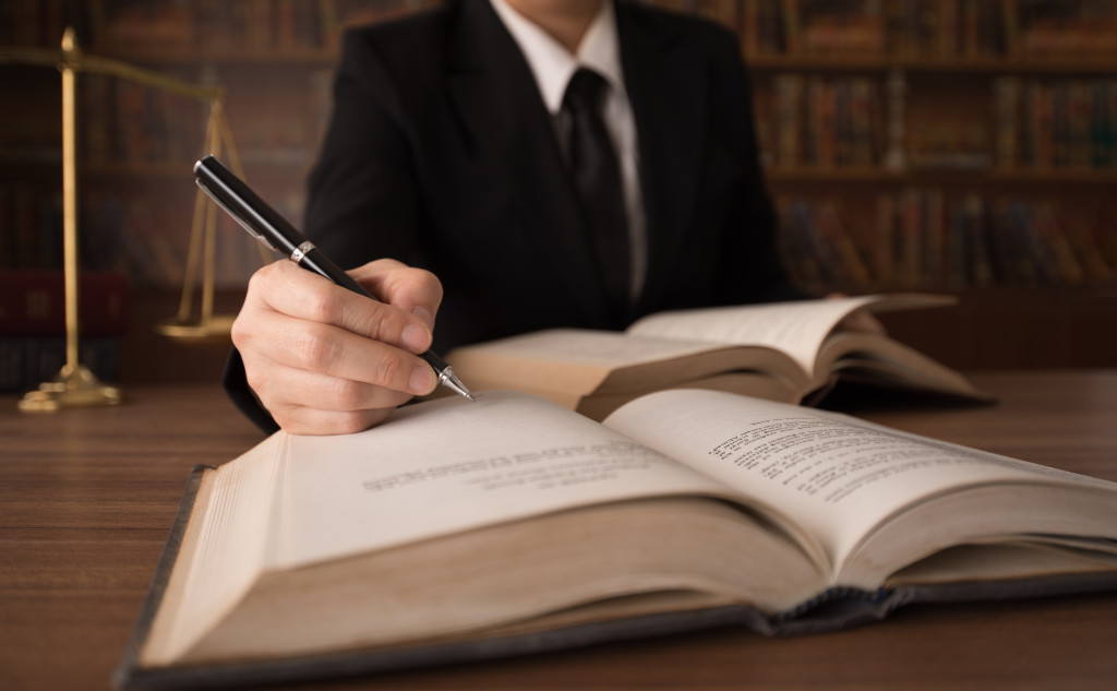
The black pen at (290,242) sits 17.8 inches from the camera.
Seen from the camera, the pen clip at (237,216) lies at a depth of 17.6 inches.
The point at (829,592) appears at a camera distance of 12.4 inches.
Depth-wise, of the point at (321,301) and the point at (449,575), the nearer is the point at (449,575).
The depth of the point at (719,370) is 20.4 inches.
